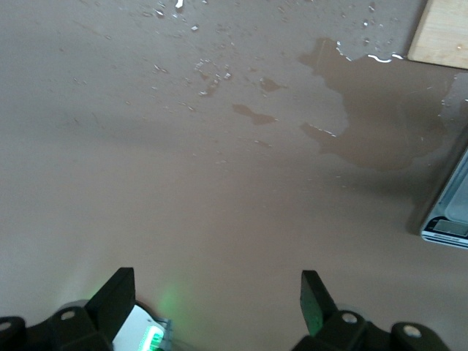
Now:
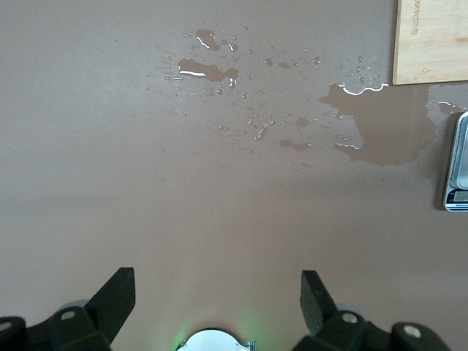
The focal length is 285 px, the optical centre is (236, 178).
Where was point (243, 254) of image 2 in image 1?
[168, 231]
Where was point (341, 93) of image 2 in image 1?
[332, 55]
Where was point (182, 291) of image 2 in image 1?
[94, 255]
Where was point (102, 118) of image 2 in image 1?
out of view
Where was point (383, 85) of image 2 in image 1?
[393, 57]
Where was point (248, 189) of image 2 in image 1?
[184, 158]
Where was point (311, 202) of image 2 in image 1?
[259, 191]
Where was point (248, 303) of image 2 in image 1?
[168, 283]
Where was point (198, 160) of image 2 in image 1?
[123, 106]
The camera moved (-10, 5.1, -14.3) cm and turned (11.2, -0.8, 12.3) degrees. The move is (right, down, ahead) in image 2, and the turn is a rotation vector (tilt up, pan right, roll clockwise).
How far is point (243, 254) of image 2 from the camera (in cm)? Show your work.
Match in image 1: (168, 231)
Lens distortion: small
Without the rotation = (168, 231) rotated by (-11.2, 0.8, -12.3) degrees = (188, 305)
Shift in x = 188 - 243 = -55 px
Pixels from centre = 188 - 236 = -48 px
Depth = (focal length * move right - pixels from centre * move ahead) / shift = (285 * (-10) - (-48) * (-14.3)) / (-55) = (-2850 - 686.4) / (-55) = -3536.4 / (-55) = 64.3 cm
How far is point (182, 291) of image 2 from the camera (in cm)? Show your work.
Match in image 1: (94, 255)
Lens distortion: small
Without the rotation = (94, 255) rotated by (-11.2, 0.8, -12.3) degrees = (114, 349)
Shift in x = 114 - 182 = -68 px
Pixels from centre = 114 - 236 = -122 px
Depth = (focal length * move right - pixels from centre * move ahead) / shift = (285 * (-10) - (-122) * (-14.3)) / (-68) = (-2850 - 1744.6) / (-68) = -4594.6 / (-68) = 67.6 cm
